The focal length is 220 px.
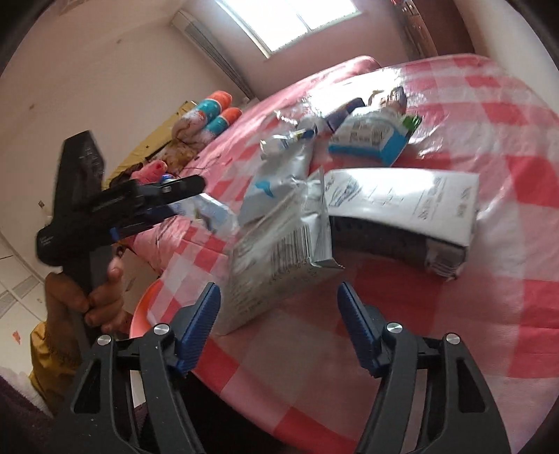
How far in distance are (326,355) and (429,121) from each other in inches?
10.07

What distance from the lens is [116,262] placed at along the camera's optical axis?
6.20 inches

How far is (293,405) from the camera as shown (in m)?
0.103

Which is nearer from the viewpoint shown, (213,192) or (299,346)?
(299,346)

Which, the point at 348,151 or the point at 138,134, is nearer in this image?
the point at 348,151

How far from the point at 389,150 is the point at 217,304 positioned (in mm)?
180

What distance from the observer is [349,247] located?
0.492 feet

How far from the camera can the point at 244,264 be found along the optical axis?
0.164m

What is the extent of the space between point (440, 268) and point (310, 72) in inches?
115.76

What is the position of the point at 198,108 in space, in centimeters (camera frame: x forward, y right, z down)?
(175.2, -80.7, -120.5)

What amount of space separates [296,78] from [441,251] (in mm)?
3027

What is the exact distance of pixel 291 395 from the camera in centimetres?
10.9

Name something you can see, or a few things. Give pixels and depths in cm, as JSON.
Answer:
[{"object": "white milk carton", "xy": [402, 206], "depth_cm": 10.7}, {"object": "silver wrapper", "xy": [280, 258], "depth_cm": 13.0}]

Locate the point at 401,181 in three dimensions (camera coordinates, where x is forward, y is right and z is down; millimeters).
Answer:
(120, 77, -32)

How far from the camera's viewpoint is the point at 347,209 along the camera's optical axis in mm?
136

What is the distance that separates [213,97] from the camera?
1866 millimetres

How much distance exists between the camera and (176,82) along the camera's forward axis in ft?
6.930

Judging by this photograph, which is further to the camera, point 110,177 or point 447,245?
point 110,177
